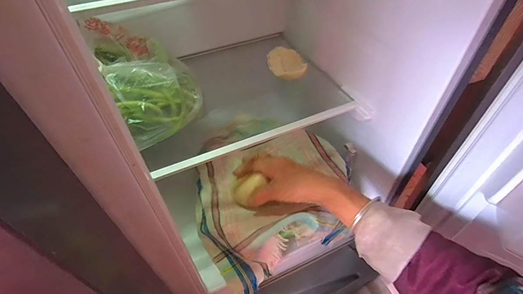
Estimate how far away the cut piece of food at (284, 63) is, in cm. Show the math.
Edges: (267, 63), (307, 63)
Physical size: about 6.7 cm
Apparent size = 307 - 267 = 40 px
Focal length: about 280 px
Depth = focal length * physical size / apparent size = 280 * 6.7 / 40 = 46.9 cm
